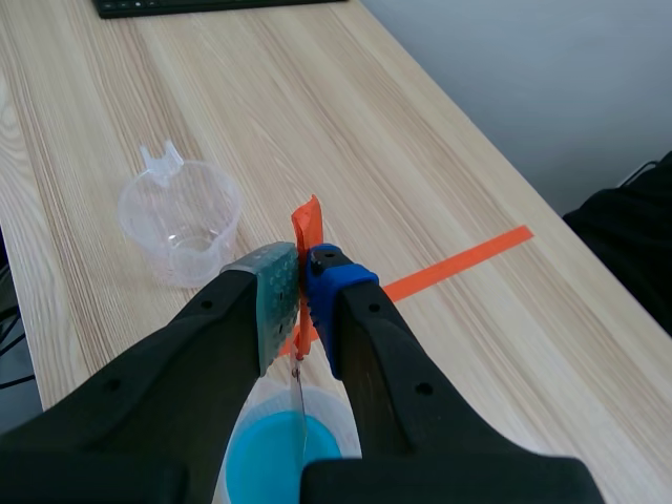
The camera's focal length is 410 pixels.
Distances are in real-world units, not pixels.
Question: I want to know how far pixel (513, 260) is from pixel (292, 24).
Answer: Approximately 19.6 in

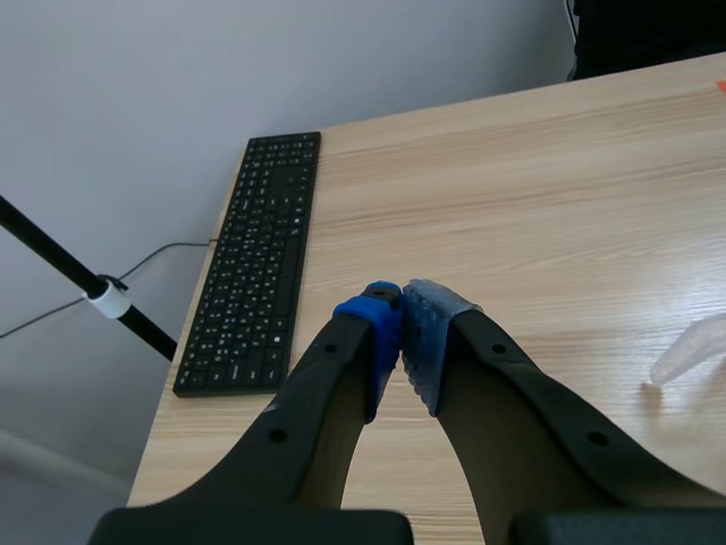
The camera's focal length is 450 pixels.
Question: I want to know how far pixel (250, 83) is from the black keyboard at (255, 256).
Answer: Approximately 11.4 in

